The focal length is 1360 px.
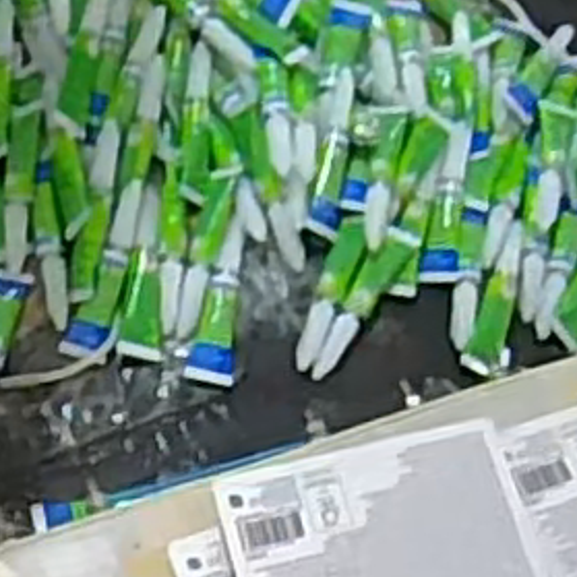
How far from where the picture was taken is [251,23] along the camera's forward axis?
2.118 feet

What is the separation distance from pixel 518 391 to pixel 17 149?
24.5 cm

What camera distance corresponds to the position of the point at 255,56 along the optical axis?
64.0 cm

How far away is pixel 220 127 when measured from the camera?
633mm

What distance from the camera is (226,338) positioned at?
0.595m

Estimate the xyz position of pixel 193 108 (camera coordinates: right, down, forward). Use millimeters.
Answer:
(-44, -84, 630)

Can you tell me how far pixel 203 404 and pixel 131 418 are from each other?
0.032 metres

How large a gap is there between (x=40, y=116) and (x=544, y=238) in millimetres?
241

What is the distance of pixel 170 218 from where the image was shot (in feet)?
1.993

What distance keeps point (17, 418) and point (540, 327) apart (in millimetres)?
240

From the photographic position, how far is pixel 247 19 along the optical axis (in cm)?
64.5

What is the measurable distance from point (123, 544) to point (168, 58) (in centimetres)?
24.0

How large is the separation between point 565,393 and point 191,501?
0.543ft

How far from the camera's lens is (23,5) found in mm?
636

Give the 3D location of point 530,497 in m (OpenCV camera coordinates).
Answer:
(0.097, 0.083, 0.546)

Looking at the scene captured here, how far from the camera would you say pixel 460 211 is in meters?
0.640

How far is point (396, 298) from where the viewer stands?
24.50 inches

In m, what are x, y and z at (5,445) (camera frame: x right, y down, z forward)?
(-0.118, 0.066, 0.562)
